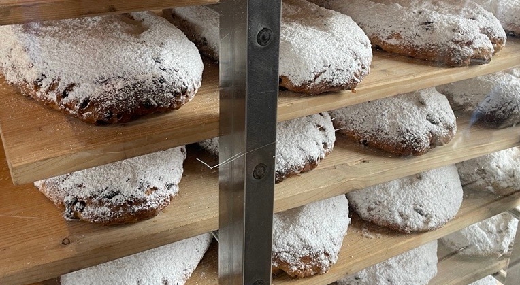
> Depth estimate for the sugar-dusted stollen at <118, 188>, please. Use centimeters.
Roughly 106.5cm.
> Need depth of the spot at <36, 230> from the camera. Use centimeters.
Roughly 107.2cm.
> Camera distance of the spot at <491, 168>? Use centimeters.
Roughly 140.2cm.
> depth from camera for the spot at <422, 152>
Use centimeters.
Roughly 129.0cm.
